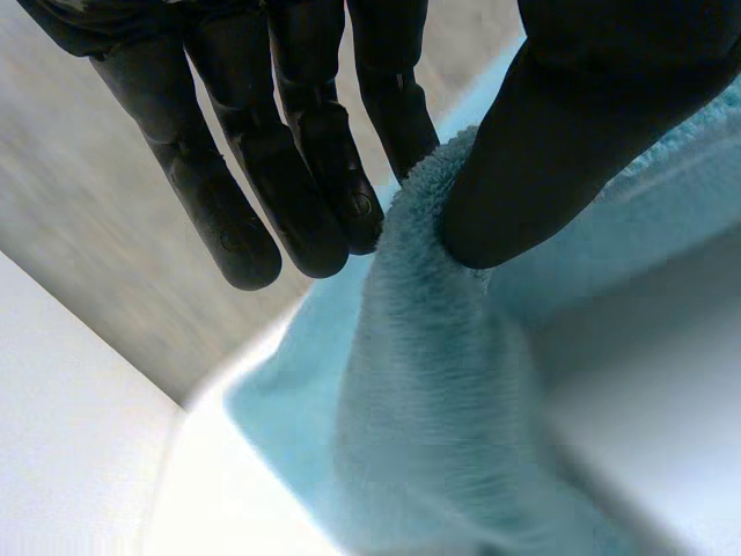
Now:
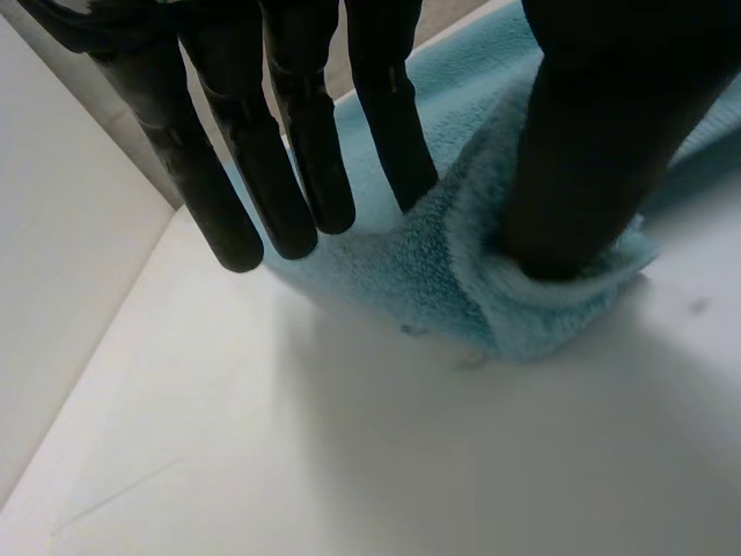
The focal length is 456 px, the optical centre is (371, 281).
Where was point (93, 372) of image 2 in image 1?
out of view
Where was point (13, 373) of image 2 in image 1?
out of view
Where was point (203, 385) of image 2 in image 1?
out of view
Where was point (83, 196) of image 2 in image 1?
[92, 431]
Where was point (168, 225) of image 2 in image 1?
[176, 429]
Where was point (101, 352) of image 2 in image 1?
out of view
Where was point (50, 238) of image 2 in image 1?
[63, 502]
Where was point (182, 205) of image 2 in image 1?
[188, 401]
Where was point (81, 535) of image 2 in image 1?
out of view
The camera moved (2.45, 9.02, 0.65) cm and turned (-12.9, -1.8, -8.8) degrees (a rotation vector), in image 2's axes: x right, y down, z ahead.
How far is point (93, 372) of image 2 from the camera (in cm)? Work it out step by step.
In image 1: out of view, so can't triangulate
Estimated depth ≈ 32.3 cm
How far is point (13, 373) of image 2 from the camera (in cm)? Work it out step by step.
In image 1: out of view, so can't triangulate
Estimated depth ≈ 29.0 cm
